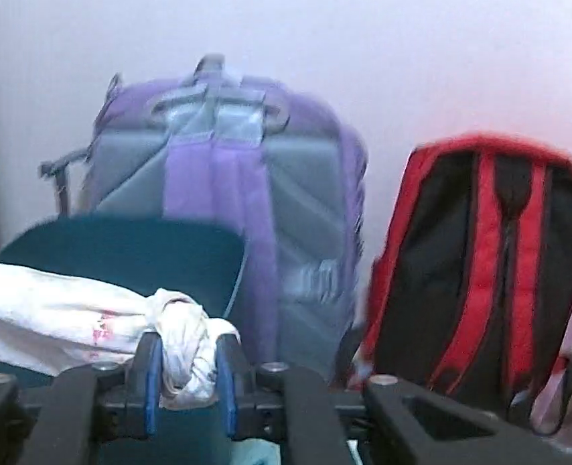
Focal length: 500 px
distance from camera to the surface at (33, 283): 149 millimeters
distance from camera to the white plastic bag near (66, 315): 144 millimeters
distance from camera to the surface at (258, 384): 104 millimeters
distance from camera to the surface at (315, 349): 583 millimeters
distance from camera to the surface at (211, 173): 494 millimeters
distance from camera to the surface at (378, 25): 581 millimeters
